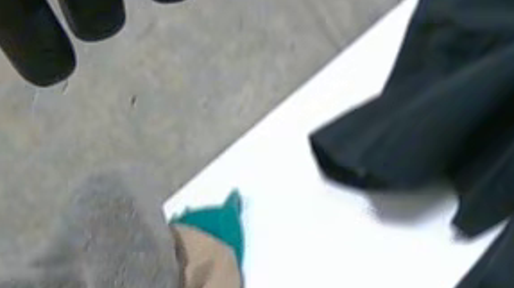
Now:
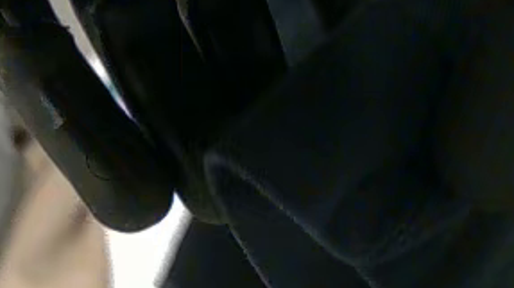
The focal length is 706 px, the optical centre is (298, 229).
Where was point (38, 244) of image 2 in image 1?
out of view
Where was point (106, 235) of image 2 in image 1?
out of view
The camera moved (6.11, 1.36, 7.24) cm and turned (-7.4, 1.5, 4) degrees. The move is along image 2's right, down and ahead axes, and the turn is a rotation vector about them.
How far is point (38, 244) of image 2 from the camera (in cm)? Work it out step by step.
In image 1: out of view, so can't triangulate
Depth by eye ≈ 33.4 cm
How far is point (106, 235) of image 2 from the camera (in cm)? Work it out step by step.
In image 1: out of view, so can't triangulate
Depth by eye ≈ 35.5 cm
